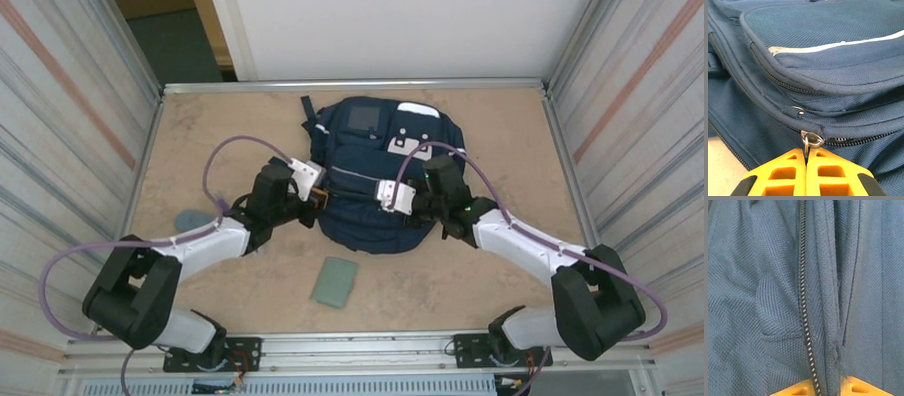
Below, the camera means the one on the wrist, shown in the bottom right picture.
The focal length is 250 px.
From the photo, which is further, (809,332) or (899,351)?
(899,351)

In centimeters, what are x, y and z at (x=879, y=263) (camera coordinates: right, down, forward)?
(3.9, -1.9, 12.8)

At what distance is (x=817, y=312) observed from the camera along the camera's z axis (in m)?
0.09

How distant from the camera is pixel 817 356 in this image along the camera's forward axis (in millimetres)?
84

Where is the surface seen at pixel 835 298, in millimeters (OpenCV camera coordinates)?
(11, 0, 91)

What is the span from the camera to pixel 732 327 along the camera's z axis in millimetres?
113

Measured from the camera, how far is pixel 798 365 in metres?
0.10

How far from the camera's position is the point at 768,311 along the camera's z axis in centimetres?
11.0

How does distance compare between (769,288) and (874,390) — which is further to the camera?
(769,288)

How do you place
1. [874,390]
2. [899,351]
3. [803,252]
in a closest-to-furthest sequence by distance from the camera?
1. [874,390]
2. [803,252]
3. [899,351]

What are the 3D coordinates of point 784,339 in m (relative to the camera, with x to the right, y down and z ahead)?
(-0.009, 0.018, 0.107)

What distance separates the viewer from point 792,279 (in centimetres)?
11.3

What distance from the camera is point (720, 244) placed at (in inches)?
4.83

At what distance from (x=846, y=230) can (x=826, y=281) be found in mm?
36

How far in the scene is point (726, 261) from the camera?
120 mm

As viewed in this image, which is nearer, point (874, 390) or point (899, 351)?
point (874, 390)

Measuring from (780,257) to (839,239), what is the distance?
2.9cm

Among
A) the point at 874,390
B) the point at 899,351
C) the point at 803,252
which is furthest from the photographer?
the point at 899,351

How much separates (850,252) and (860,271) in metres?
0.01

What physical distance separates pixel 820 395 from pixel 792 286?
0.170ft

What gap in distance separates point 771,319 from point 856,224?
2.29 inches

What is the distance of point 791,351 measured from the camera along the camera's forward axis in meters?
0.11
